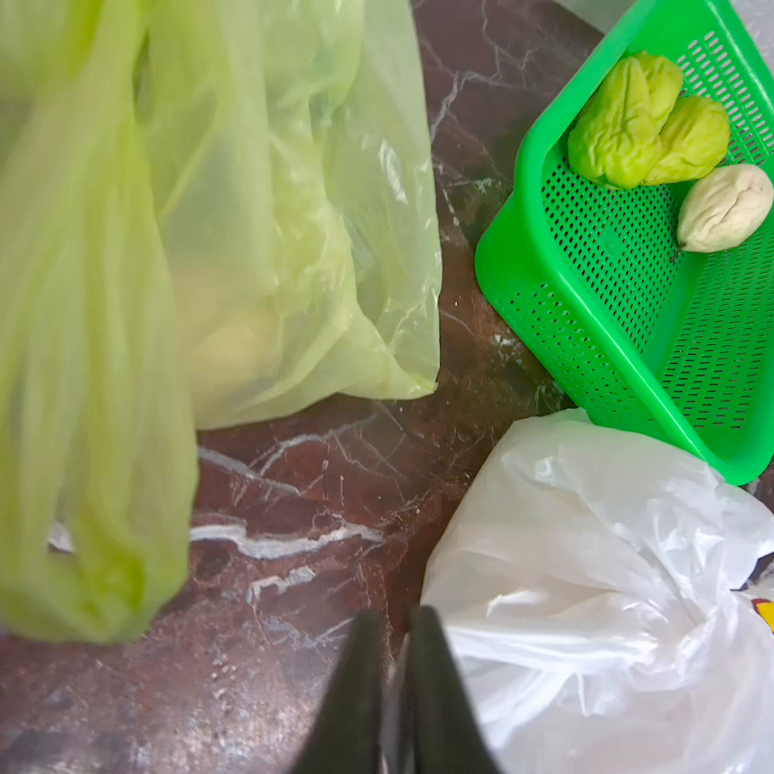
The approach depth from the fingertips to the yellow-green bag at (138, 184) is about 2.2 centimetres.
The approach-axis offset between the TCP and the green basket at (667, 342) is 32.3 centimetres.
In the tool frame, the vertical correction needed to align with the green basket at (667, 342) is 6.5 centimetres down.
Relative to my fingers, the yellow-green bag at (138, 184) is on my left.
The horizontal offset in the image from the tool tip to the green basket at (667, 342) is 25.9 centimetres to the right.
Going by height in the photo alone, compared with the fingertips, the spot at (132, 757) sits lower.
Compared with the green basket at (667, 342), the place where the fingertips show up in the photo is lower.
